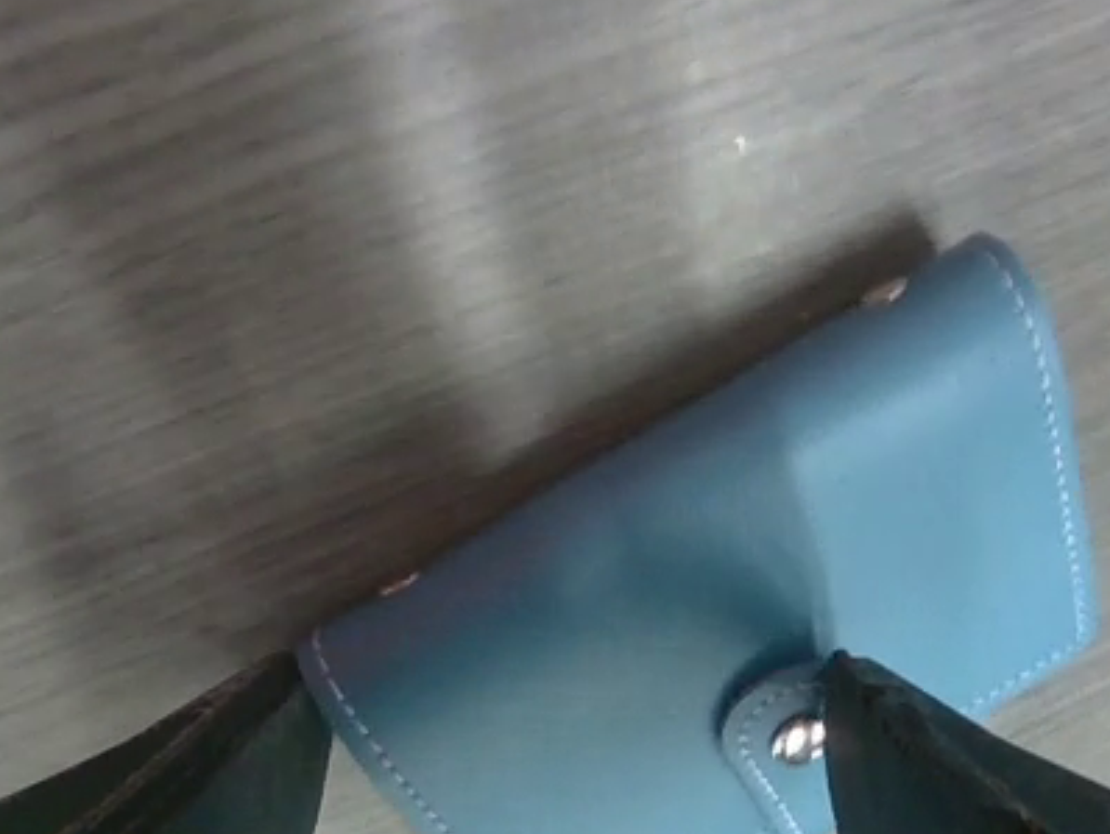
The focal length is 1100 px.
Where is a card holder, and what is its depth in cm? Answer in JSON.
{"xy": [578, 701], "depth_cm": 14.6}
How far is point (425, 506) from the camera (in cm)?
14.9
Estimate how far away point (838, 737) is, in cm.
13.6
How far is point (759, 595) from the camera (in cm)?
14.7
